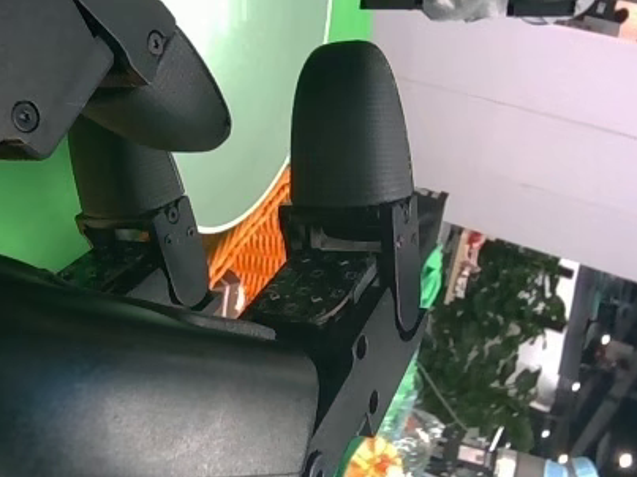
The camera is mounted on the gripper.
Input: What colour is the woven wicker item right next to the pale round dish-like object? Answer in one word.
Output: Orange
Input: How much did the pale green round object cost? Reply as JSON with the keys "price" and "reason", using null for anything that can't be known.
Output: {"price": null, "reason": "The photo doesn't show what it cost."}
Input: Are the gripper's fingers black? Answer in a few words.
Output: Yes, they are black.
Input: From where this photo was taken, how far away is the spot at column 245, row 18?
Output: 0.41m
